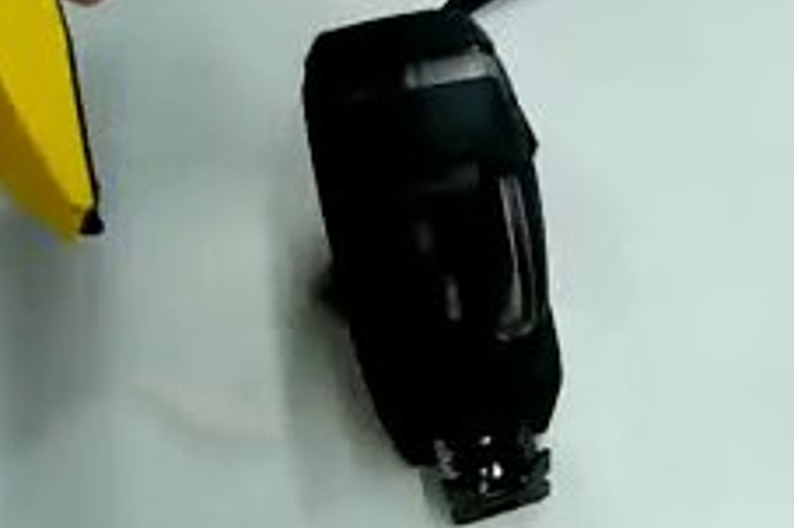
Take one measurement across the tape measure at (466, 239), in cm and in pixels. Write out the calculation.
Physical span ≈ 4.6 cm
Edges: (327, 238), (544, 241)
Span in pixels = √((544 - 327)² + (241 - 238)²) = 217 px
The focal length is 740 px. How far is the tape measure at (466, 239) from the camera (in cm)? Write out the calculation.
Depth = focal length × physical span / span in pixels = 740 × 4.6 / 217 = 15.7 cm
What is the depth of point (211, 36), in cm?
32.3
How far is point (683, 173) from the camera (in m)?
0.24
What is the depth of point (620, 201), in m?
0.24
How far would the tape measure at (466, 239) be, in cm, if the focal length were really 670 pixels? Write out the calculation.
Depth = focal length × physical span / span in pixels = 670 × 4.6 / 217 = 14.2 cm
